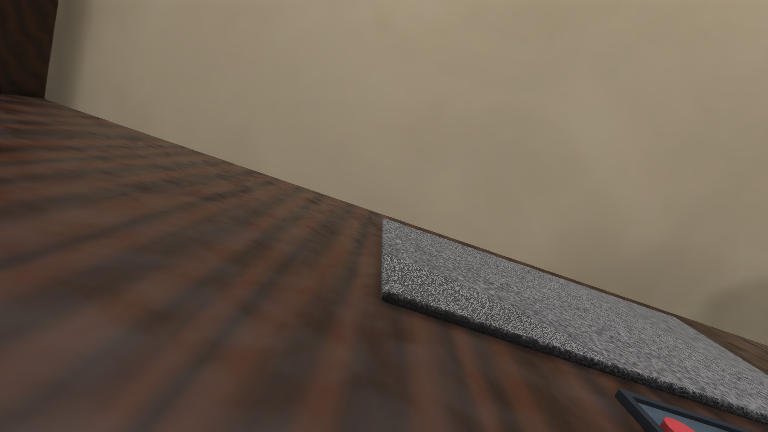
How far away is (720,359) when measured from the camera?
1.442ft

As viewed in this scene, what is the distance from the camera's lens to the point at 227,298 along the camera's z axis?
0.224 metres

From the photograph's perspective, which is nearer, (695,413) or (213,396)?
(213,396)

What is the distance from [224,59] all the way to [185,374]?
0.617 m

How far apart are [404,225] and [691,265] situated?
60.7 centimetres

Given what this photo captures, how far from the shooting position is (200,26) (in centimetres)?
62.5

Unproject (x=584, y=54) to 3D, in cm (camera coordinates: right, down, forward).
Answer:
(35.0, -28.2, 63.8)

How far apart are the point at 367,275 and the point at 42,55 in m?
0.629

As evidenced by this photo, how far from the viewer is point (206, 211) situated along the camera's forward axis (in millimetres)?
353

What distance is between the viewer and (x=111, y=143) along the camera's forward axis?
1.535 feet

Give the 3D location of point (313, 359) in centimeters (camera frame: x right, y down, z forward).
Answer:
(-3.8, 7.7, 19.7)

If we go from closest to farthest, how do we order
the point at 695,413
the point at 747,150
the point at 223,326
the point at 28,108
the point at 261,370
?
1. the point at 261,370
2. the point at 223,326
3. the point at 695,413
4. the point at 28,108
5. the point at 747,150

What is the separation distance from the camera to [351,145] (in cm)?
66.9

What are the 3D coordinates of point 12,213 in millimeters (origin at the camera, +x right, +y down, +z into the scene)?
(-237, -2, 233)

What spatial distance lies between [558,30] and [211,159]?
61.9 centimetres

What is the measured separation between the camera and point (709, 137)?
669mm

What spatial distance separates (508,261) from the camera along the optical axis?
0.560 meters

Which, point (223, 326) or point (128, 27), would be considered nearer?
point (223, 326)

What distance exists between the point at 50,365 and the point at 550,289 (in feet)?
1.604

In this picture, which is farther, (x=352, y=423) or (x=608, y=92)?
(x=608, y=92)

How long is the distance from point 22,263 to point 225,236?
13.3 centimetres

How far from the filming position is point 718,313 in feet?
2.444

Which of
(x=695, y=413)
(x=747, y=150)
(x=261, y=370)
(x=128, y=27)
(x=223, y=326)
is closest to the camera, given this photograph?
(x=261, y=370)
